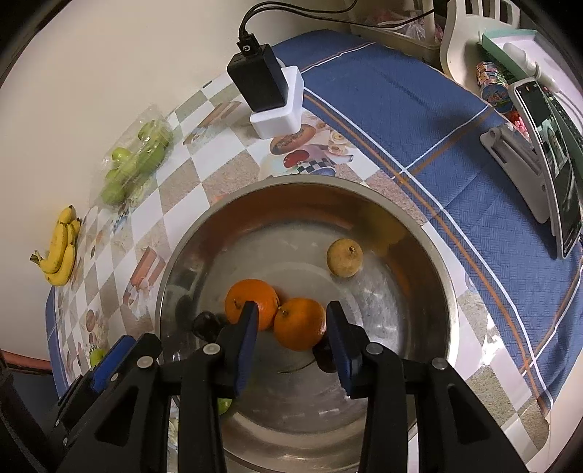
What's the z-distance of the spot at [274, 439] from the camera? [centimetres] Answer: 13.3 centimetres
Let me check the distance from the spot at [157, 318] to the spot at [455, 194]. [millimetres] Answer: 280 millimetres
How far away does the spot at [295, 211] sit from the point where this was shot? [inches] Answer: 6.9 inches
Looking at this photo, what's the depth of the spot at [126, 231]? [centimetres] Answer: 26.8 centimetres
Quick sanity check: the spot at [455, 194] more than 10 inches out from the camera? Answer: no
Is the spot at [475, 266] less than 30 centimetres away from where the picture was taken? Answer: yes
